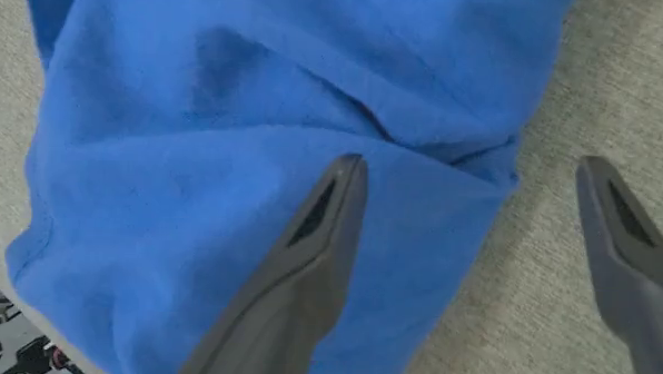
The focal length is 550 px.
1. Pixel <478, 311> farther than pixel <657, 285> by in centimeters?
9.5 centimeters
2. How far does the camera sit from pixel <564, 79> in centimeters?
14.0 centimeters
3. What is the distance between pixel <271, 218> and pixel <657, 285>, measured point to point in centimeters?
7.7 centimeters
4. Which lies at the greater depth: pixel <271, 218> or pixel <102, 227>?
pixel <102, 227>
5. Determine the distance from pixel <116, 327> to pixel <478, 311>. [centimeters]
9.2 centimeters
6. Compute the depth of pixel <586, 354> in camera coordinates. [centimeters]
15.0 centimeters
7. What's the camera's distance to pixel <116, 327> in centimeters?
13.8 centimeters
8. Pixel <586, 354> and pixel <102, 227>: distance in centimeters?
12.9 centimeters
